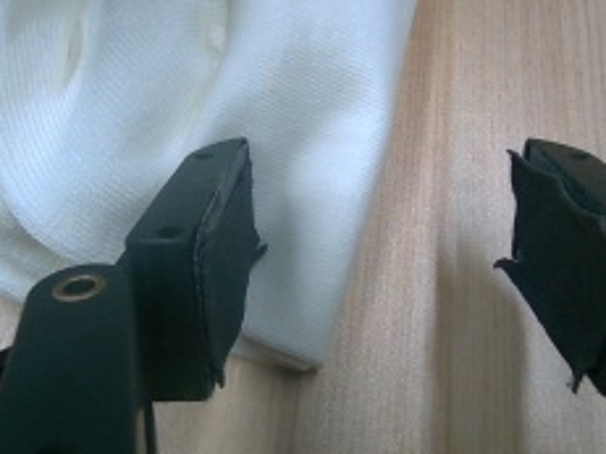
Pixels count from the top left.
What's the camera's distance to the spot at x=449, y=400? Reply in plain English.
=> The camera sees the spot at x=449, y=400 at a depth of 10.4cm.
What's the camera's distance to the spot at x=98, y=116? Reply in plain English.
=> The camera sees the spot at x=98, y=116 at a depth of 9.4cm.
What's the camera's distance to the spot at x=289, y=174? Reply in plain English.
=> The camera sees the spot at x=289, y=174 at a depth of 10.1cm.
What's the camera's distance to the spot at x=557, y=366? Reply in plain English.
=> The camera sees the spot at x=557, y=366 at a depth of 10.5cm.
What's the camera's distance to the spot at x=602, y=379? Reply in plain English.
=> The camera sees the spot at x=602, y=379 at a depth of 7.2cm.
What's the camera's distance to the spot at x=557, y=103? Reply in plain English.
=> The camera sees the spot at x=557, y=103 at a depth of 12.7cm.
